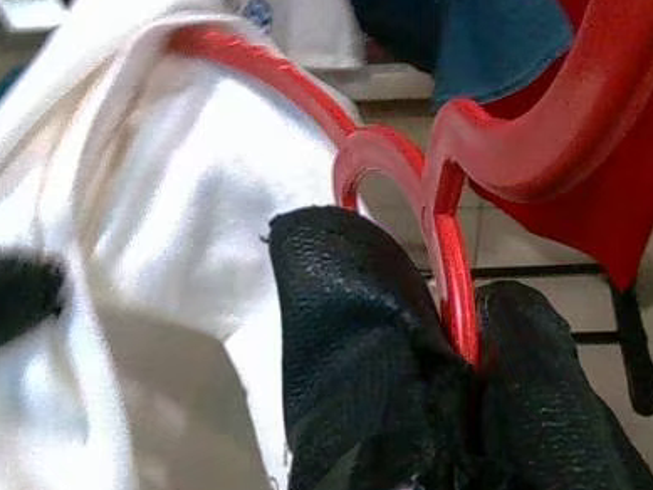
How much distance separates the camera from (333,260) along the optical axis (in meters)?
0.078

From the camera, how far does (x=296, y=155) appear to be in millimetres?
173

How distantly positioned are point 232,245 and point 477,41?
47.9 centimetres

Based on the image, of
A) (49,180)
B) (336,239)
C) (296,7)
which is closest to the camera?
(336,239)

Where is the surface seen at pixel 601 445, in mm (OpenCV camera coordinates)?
(25, 18, 61)

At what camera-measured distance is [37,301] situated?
16.3 centimetres

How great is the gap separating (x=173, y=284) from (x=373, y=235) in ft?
0.330

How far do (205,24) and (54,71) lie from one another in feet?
0.126

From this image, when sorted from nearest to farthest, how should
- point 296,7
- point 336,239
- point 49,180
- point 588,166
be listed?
point 588,166
point 336,239
point 49,180
point 296,7

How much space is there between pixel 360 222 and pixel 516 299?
0.022 m

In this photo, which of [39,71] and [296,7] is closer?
[39,71]

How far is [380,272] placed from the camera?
7.8 centimetres

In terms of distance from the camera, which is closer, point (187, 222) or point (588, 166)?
point (588, 166)

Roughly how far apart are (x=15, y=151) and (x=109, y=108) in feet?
0.077

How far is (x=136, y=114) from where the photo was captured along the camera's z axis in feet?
0.573

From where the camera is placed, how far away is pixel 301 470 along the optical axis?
63mm

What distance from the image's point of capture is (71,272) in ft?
0.536

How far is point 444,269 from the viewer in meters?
0.084

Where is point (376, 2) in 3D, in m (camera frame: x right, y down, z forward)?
(0.047, -0.226, 0.632)

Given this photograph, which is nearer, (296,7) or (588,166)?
(588,166)

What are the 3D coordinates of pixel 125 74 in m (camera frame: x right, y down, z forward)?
(-0.049, -0.041, 0.171)

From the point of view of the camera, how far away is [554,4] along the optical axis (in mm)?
558

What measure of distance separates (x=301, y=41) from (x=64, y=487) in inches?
20.59
